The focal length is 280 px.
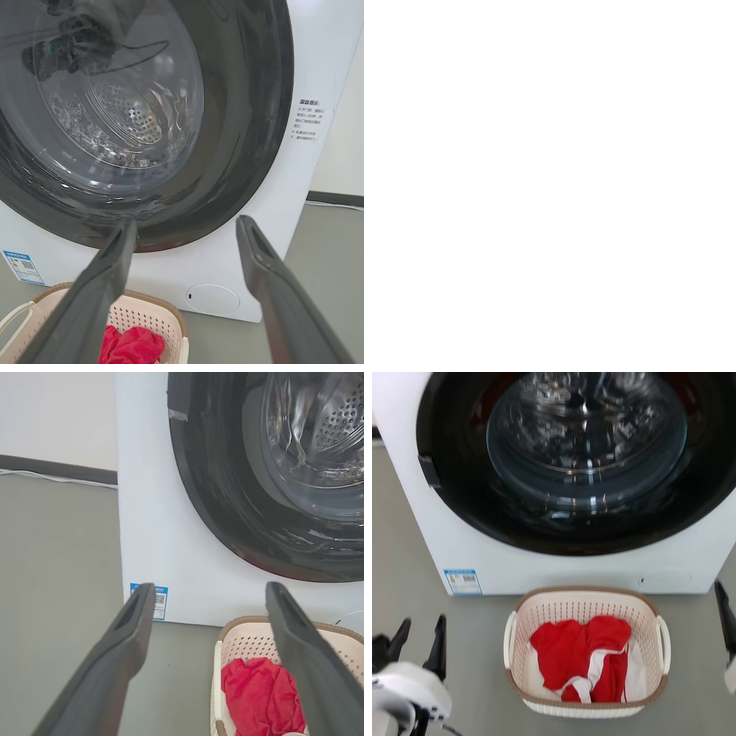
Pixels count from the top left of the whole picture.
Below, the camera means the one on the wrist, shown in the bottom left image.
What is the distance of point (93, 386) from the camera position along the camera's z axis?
1015 mm

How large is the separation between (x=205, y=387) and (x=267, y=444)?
0.370 feet

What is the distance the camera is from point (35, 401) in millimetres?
1085

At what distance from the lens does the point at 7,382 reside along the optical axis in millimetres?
1050

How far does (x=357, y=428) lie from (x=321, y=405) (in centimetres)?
6.3

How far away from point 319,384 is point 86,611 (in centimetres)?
64.4

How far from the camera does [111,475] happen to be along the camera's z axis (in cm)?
120.4

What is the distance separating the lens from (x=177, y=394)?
1.008 feet

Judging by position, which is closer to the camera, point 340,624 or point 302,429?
point 302,429

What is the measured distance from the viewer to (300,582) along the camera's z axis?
20.17 inches

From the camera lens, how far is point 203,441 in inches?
13.50

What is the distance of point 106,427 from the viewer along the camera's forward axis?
1106mm

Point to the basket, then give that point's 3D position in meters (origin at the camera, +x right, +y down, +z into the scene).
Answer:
(361, 649), at (0.338, 0.180, 0.482)

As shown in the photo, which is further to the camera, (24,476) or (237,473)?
(24,476)

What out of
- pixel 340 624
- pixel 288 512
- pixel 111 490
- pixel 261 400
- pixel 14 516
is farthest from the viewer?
pixel 111 490

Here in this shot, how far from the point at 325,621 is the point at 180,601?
1.070ft

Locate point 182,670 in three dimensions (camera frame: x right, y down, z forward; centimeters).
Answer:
(-0.1, 25.1, 59.4)

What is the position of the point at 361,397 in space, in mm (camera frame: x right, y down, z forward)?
(225, -198, 335)
